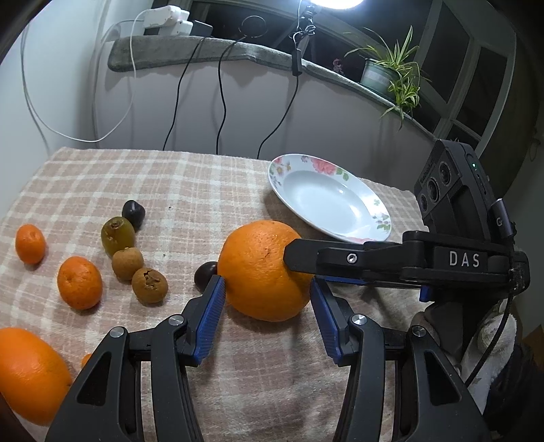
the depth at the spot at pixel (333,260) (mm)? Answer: 99 millimetres
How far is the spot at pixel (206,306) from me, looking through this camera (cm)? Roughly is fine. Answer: 9 centimetres
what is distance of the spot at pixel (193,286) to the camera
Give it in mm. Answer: 151 millimetres
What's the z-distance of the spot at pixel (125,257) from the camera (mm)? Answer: 128 millimetres
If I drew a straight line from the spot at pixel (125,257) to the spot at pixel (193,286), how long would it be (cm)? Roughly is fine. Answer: 6 centimetres
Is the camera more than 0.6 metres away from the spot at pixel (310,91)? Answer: No
